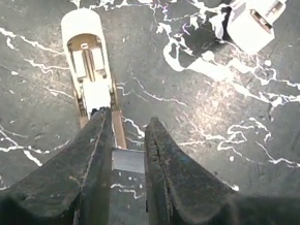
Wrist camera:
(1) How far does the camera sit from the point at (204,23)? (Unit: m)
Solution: It's 0.280 m away.
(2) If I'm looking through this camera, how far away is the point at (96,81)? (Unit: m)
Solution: I'd say 0.248 m.
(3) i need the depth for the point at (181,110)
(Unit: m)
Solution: Roughly 0.283 m.
